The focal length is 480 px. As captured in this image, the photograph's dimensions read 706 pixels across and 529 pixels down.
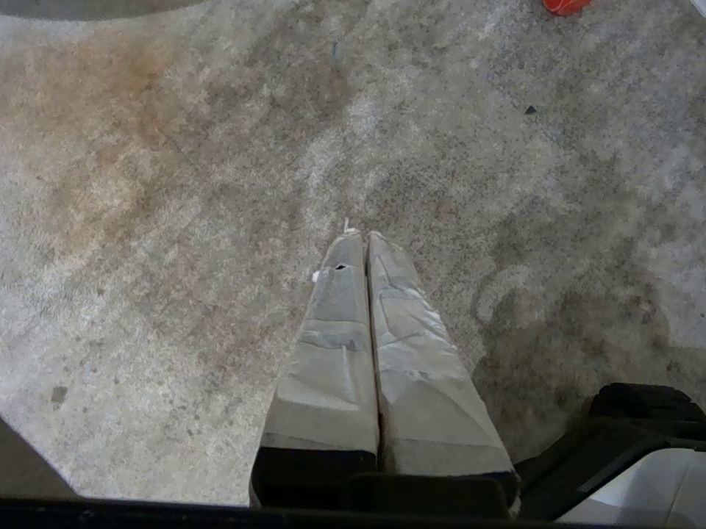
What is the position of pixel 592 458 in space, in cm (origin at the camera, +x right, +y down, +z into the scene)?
(17.7, 14.5, 36.3)

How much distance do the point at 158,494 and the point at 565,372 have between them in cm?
51.5

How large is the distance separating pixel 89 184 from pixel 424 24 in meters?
0.46

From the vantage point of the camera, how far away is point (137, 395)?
56.1 centimetres

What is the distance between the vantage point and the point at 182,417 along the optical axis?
56.2 centimetres

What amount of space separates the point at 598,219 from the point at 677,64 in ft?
0.70

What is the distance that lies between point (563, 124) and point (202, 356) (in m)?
0.52

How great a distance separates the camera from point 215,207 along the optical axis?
57.4 centimetres

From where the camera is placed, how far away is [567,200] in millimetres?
596

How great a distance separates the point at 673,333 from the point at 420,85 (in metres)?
0.43

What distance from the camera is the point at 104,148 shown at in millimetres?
570

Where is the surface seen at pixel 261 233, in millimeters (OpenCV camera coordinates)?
(-112, -38, 576)

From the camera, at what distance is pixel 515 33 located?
23.65 inches

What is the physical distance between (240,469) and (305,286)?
0.772 ft

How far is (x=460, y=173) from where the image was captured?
0.59 meters

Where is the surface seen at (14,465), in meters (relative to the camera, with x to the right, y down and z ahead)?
(-0.417, 0.248, 0.549)

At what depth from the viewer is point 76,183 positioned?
22.31 inches

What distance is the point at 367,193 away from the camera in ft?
1.92
